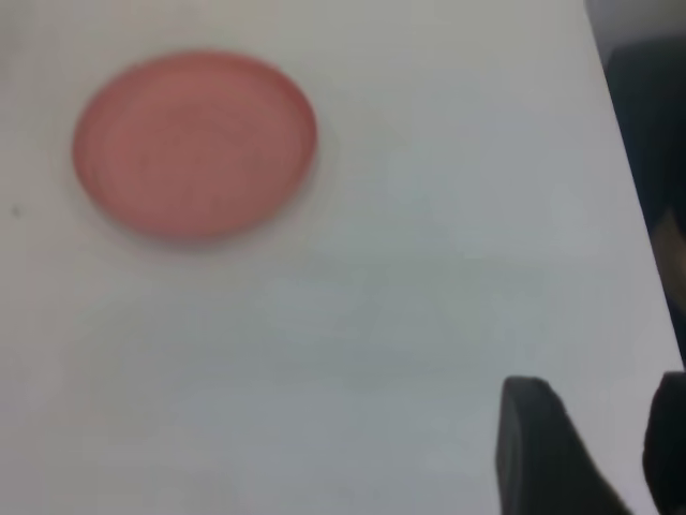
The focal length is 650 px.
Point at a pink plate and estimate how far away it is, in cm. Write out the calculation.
Location: (194, 146)
Edges: (72, 145), (316, 145)
Size in pixels = 316 - 72 = 244 px
Real size: about 21.0 cm
Distance from the camera = focal length * real size / size in pixels = 650 * 21.0 / 244 = 55.9 cm
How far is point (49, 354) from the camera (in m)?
0.472
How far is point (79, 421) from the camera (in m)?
0.447
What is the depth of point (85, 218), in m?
0.534
